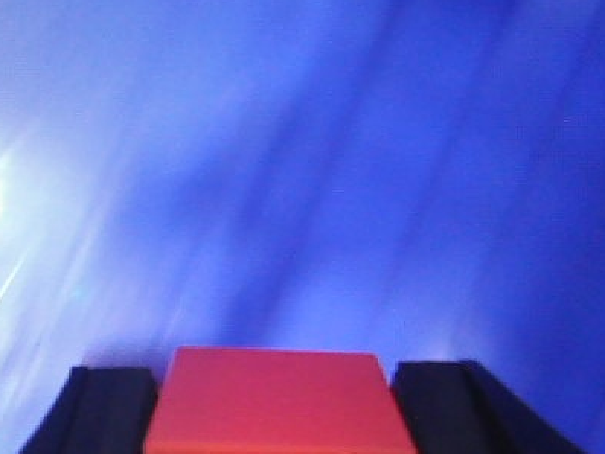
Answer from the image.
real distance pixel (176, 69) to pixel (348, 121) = 2.3 in
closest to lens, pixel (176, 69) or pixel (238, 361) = Pixel (238, 361)
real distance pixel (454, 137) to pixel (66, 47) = 5.1 in
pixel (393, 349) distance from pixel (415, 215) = 1.9 in
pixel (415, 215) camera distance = 10.2 in
